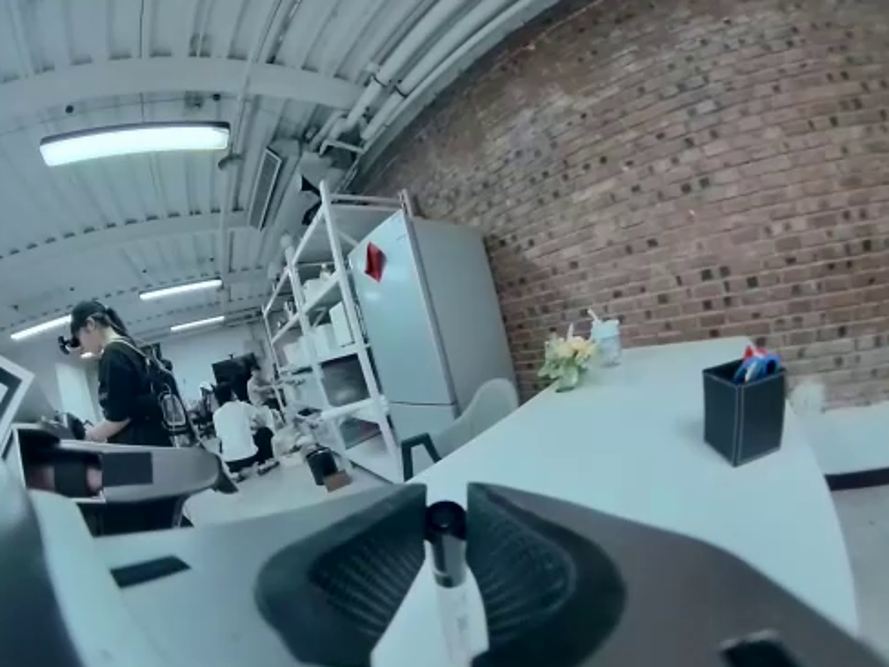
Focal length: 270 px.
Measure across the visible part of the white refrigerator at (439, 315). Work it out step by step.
Actual size ~ 71.5 cm
Endpoints: (365, 334), (496, 302)
Apparent size = sqrt((496 - 365)**2 + (334 - 302)**2) = 135 px
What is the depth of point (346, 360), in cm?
230.3
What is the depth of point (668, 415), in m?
0.45
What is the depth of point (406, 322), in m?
1.21
